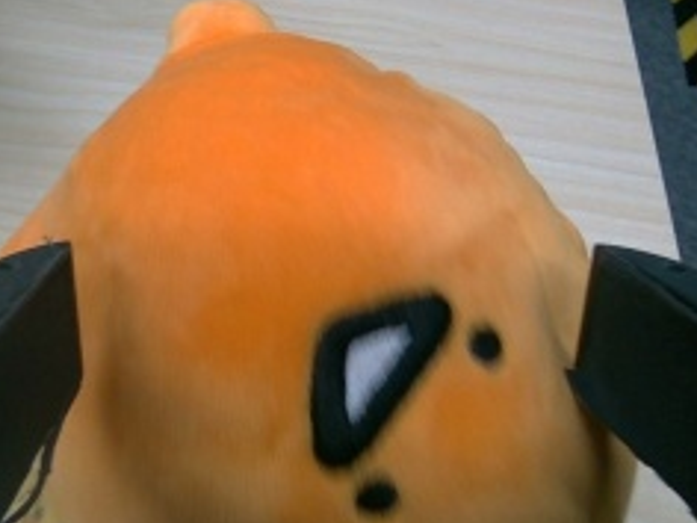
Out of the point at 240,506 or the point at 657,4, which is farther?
the point at 657,4

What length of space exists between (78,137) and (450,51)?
0.163 meters

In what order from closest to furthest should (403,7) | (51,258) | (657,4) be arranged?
(51,258), (403,7), (657,4)

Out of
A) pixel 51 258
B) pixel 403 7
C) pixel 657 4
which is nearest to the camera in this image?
pixel 51 258

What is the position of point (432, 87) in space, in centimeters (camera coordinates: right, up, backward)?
(3.5, 7.3, -27.2)

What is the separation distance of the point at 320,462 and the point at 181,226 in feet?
0.126

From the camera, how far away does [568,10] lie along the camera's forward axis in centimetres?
30.8

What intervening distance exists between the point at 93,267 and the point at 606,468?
0.270 ft

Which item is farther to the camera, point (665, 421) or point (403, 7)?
point (403, 7)

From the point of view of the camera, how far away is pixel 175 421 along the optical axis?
0.293 ft

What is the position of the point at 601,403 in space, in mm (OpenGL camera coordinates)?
(34, -19, -94)

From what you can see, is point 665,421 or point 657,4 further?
point 657,4

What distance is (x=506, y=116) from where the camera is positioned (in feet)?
0.877

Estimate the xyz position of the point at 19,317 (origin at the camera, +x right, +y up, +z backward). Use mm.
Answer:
(-38, -7, -70)

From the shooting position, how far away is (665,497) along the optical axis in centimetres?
19.3

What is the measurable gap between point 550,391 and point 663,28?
145.1 cm

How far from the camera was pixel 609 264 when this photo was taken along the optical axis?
3.58 inches

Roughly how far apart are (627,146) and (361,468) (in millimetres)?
221

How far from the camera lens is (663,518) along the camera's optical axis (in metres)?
0.190

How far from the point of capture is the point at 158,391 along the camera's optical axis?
9.0 cm

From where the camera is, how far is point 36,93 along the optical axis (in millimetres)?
247

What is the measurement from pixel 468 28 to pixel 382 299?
9.35 inches

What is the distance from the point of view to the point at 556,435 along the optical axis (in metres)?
0.094
